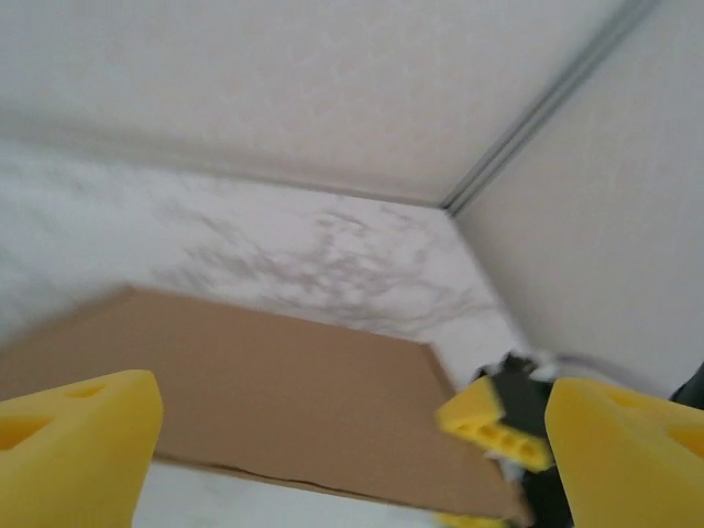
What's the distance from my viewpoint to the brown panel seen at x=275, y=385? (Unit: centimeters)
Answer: 25.7
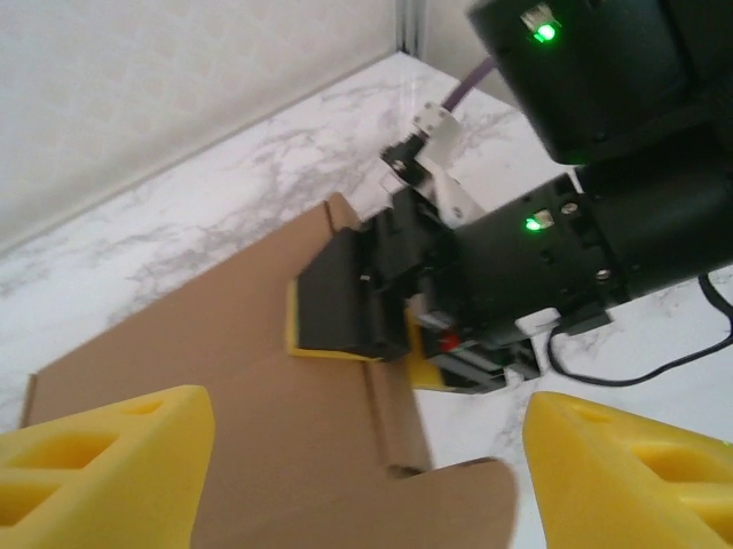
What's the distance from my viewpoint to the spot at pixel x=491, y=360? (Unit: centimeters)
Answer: 19.5
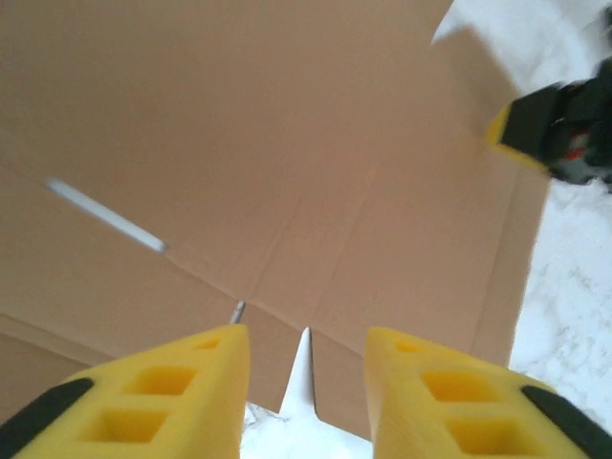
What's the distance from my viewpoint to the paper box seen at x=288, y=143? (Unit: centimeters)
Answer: 23.1
